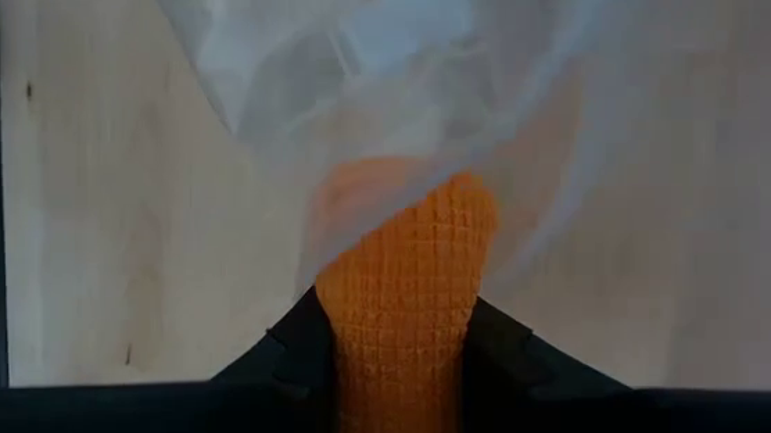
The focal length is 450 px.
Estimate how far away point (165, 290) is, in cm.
22.1
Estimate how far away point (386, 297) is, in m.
0.076
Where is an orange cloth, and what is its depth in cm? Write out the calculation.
Position in the image: (398, 287)
Edges: (322, 304), (466, 328)
Apparent span = √((466 - 322)² + (328 - 304)²) = 146 px
Actual span ≈ 2.6 cm
Distance = focal length × actual span / apparent span = 450 × 2.6 / 146 = 8.0 cm
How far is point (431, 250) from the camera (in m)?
0.077
